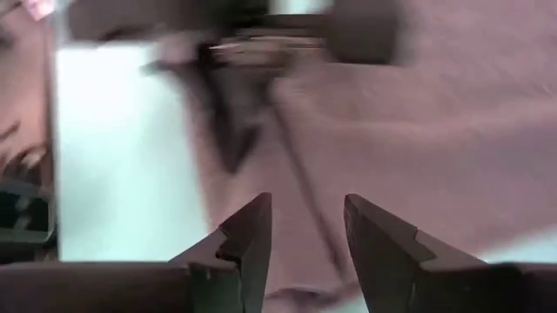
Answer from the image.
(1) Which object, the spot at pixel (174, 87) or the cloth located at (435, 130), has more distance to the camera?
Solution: the spot at pixel (174, 87)
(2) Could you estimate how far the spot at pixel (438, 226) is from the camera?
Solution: 17.9 centimetres
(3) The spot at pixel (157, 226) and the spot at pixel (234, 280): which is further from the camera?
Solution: the spot at pixel (157, 226)
